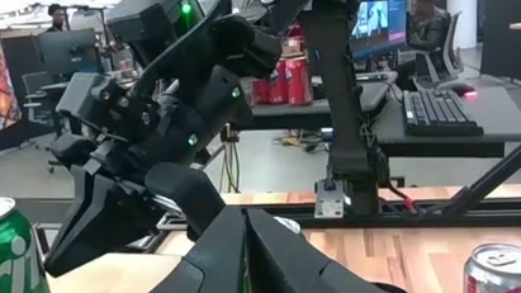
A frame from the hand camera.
Prompt: fingers to the can seen at (508, 282) how far
Round it.
Response: 0.36 meters

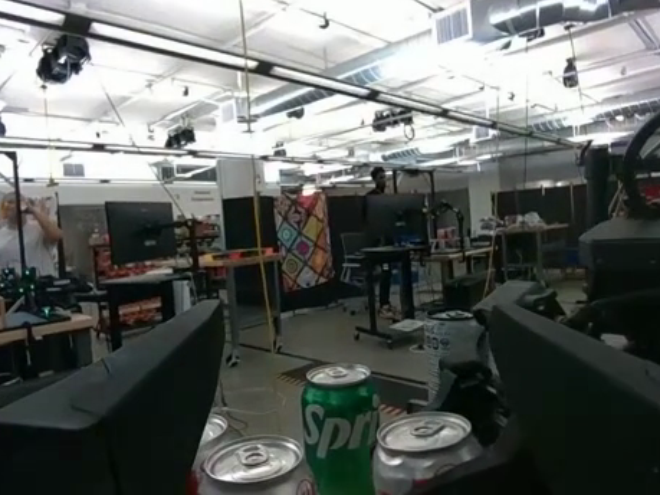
Prompt: fingers to the Sprite seen at (338, 393) how far
Round it.
Response: 0.27 meters

